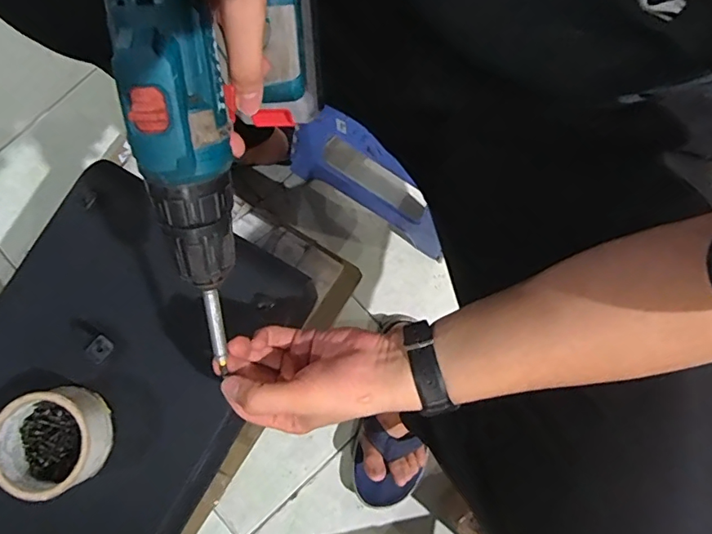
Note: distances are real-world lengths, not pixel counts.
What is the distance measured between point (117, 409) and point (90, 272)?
5.32 inches

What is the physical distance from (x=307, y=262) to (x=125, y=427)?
1.141ft

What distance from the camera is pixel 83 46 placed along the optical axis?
0.520 m

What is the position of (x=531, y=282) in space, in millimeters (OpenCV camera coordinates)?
(118, 11, 352)

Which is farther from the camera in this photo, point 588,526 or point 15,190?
point 15,190

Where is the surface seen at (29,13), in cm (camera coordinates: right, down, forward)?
(-32.5, -25.2, 47.3)

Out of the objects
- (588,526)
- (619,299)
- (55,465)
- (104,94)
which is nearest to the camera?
(619,299)

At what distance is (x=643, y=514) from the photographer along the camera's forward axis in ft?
1.206

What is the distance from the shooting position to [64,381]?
45.7cm

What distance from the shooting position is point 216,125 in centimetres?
25.0

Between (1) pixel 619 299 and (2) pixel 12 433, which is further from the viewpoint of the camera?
(2) pixel 12 433

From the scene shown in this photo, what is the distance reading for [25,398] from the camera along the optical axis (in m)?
0.410

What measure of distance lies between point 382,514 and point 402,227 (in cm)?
45.8

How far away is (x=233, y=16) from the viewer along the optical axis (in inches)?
10.54

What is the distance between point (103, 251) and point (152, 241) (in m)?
0.049

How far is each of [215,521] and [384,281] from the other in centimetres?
47.7

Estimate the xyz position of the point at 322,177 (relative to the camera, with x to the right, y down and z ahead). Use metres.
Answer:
(-0.058, -0.150, 0.839)

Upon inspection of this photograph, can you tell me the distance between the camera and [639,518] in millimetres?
367

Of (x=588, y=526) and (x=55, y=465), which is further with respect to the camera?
(x=55, y=465)

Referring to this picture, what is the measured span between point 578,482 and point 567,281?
17.0cm

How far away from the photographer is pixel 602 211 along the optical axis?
0.420m

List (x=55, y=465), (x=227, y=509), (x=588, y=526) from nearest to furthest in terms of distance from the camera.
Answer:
(x=588, y=526) → (x=55, y=465) → (x=227, y=509)

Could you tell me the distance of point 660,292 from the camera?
1.017 ft
